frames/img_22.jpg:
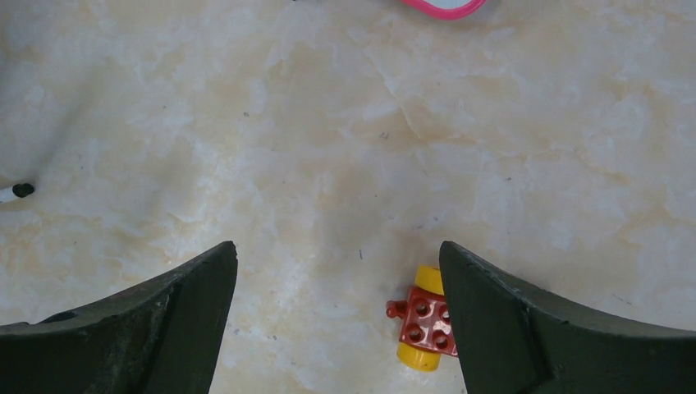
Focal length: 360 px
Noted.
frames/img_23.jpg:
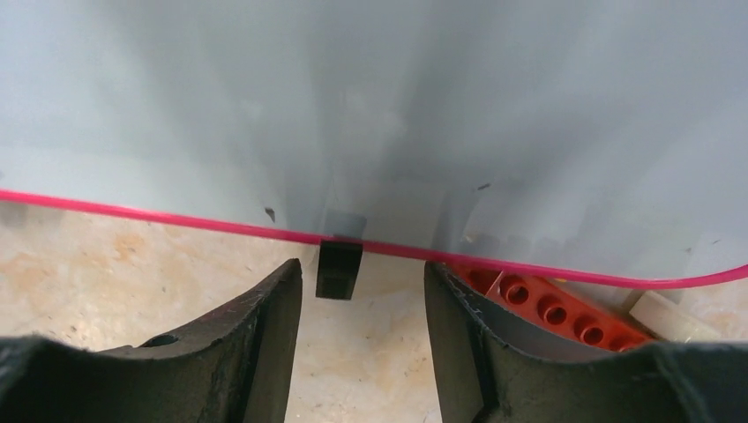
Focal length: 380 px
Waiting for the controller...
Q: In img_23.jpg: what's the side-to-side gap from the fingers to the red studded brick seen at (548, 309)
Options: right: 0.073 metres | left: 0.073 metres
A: right: 0.073 metres
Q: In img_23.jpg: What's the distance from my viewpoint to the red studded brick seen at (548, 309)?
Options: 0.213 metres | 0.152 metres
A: 0.152 metres
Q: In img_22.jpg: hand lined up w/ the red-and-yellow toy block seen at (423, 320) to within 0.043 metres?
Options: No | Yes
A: No
